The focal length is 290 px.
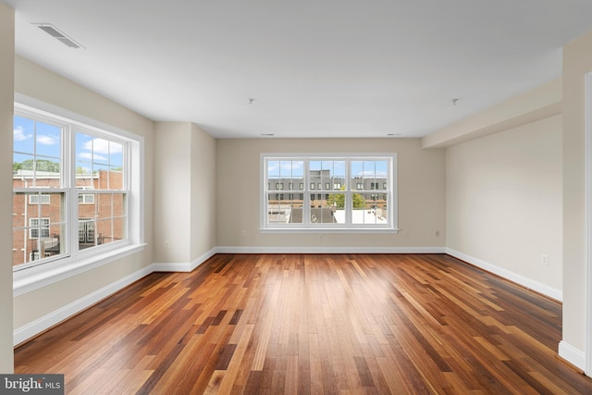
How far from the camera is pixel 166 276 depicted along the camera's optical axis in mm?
4645

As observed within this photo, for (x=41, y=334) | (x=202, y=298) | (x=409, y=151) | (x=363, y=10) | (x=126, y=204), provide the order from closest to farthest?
(x=363, y=10)
(x=41, y=334)
(x=202, y=298)
(x=126, y=204)
(x=409, y=151)

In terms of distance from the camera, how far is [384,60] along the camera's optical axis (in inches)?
102

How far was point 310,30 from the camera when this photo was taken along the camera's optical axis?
6.95 feet

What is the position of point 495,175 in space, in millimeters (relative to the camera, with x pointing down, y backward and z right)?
(-366, -4824, 3289)

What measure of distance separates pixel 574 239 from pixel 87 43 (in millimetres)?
4100

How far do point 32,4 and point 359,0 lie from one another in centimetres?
204

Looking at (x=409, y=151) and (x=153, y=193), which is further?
(x=409, y=151)

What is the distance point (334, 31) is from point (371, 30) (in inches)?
10.5

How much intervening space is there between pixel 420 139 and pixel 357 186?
169 centimetres

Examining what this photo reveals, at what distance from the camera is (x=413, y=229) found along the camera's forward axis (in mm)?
6371

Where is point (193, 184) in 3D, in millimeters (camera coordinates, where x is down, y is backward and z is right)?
(-223, -5031, -1759)

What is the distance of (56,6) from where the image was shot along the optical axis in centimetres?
187

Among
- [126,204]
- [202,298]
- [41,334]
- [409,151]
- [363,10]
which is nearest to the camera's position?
[363,10]

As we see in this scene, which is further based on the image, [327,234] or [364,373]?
[327,234]

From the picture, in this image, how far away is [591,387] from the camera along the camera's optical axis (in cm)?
200

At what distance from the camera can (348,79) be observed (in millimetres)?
3008

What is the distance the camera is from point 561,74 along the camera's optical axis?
2.93m

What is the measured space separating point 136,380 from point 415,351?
214 cm

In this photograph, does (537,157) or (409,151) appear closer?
(537,157)

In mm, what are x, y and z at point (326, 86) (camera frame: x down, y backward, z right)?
(-1220, -3215, 341)

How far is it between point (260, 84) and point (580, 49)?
2725mm

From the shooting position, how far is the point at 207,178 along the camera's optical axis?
5.79 metres
